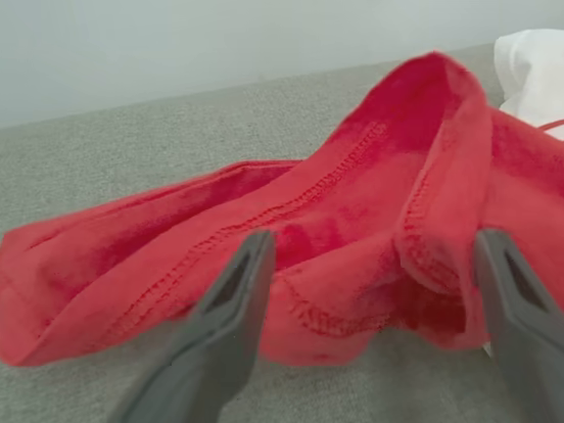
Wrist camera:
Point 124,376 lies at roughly 7 in from the camera.
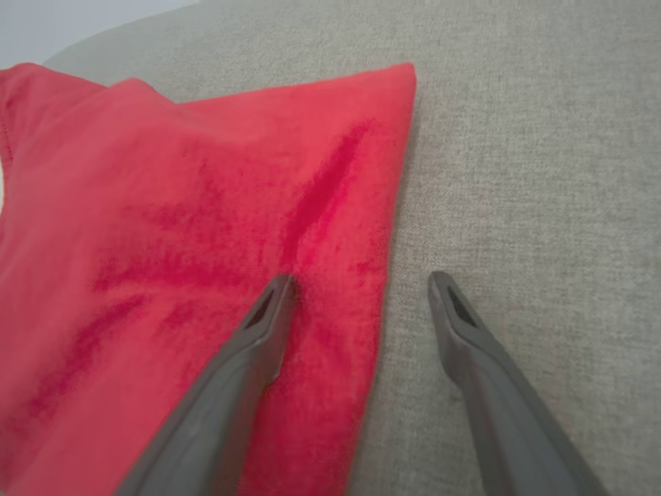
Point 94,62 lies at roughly 13 in from the camera.
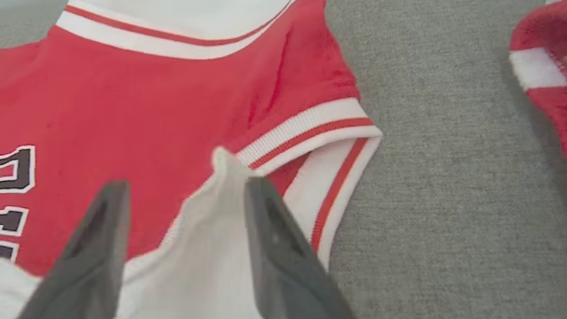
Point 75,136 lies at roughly 8 in from the camera.
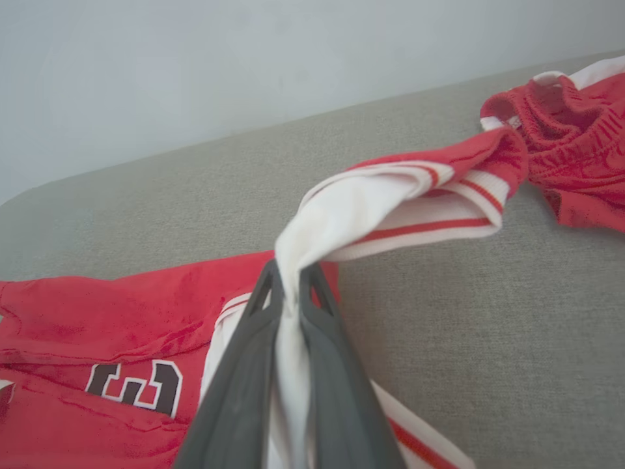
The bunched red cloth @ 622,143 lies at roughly 7 in from the camera.
